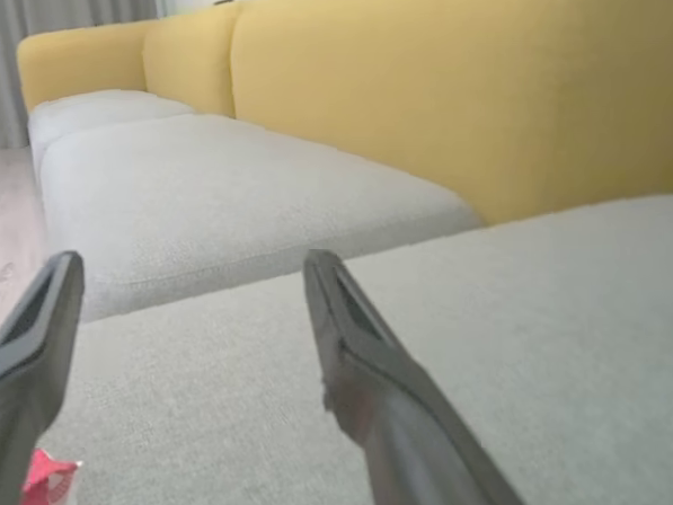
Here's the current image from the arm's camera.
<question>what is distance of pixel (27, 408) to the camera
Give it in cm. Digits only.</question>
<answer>7</answer>
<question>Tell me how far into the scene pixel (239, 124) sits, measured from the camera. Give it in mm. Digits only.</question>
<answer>1372</answer>
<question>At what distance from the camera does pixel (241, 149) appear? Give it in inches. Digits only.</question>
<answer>42</answer>
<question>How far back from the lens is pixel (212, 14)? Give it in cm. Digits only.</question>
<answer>174</answer>
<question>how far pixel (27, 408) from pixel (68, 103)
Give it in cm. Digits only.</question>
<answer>235</answer>
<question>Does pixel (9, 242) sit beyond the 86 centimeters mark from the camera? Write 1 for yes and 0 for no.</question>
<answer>1</answer>
